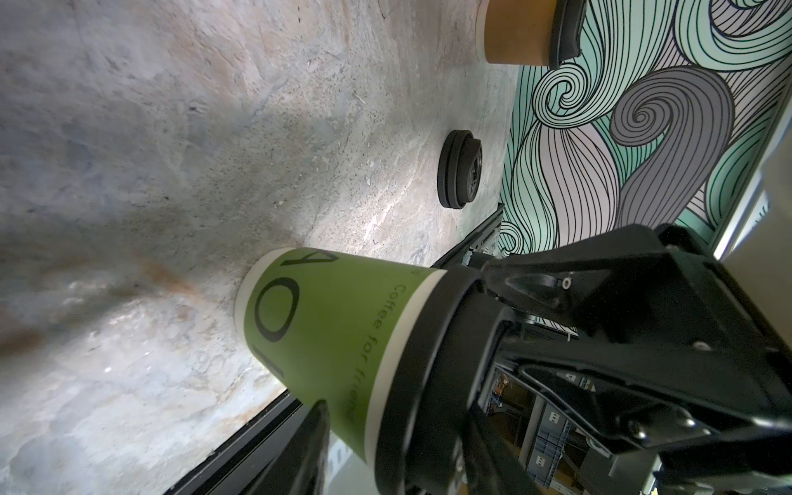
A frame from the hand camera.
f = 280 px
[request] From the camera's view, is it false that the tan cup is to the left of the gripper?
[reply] yes
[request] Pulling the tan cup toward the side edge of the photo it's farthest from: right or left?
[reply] left
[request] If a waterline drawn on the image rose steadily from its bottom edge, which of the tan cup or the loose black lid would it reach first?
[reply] the loose black lid
